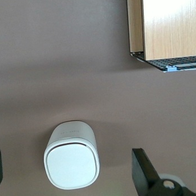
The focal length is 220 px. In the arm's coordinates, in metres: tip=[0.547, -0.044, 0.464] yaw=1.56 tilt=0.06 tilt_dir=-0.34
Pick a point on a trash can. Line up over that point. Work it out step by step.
Trash can: at (72, 161)
Where the gripper would land: (83, 59)
Offset right in the image ≈ -0.029 m
Offset up in the image ≈ -0.233 m
Image right, in the arm's axes = (cos(yaw), sin(yaw)) = (cos(1.56), sin(1.56)) = (0.011, 1.000)
Image up, in the arm's axes = (-sin(yaw), cos(yaw)) = (-1.000, 0.011)
Move = offset right · image right + offset up · image up = -0.029 · (0.011, 1.000) + (-0.233) · (-1.000, 0.011) = (0.233, -0.032) m
New position = tip + move = (0.547, -0.044) + (0.233, -0.032) = (0.780, -0.076) m
Distance to move = √(0.233² + (-0.032)²) = 0.235 m
Lined up already (within 0.02 m)? 0.235 ≥ 0.02, so no
